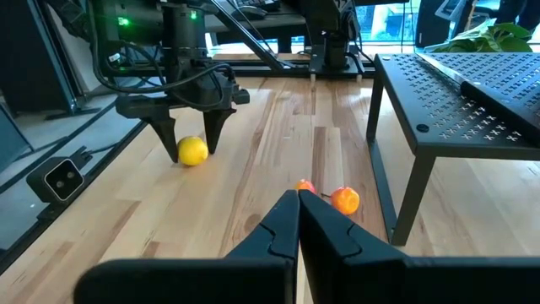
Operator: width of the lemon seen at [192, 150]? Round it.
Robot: 4cm
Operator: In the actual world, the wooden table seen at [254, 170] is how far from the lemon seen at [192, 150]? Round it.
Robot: 9cm
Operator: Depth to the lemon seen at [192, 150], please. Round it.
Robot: 40cm
